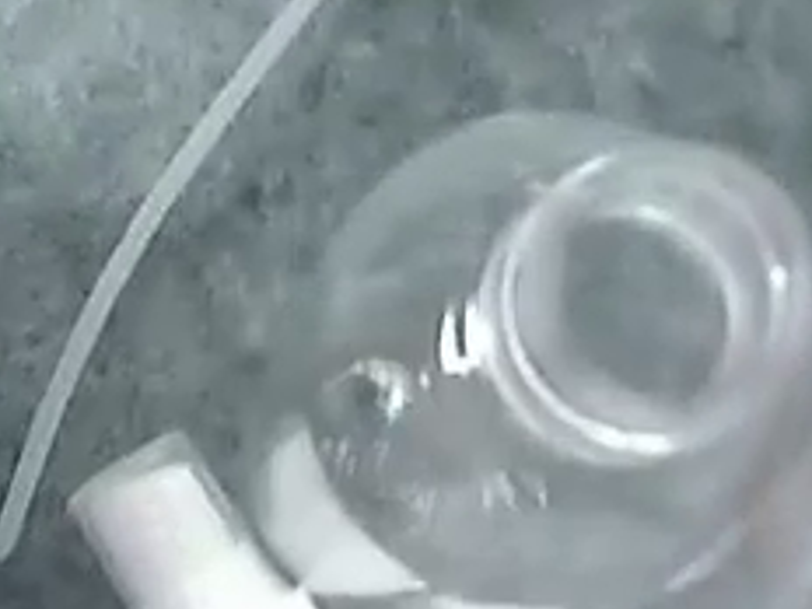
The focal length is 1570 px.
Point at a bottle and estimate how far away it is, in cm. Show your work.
Position in the image: (435, 488)
Edges: (298, 320), (770, 435)
Span in pixels = sqrt((770 - 298)**2 + (435 - 320)**2) = 486 px
Real span ~ 6.4 cm
Depth = focal length * real span / span in pixels = 1570 * 6.4 / 486 = 20.7 cm
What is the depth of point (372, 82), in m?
0.210
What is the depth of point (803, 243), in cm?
21.0
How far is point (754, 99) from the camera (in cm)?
21.4
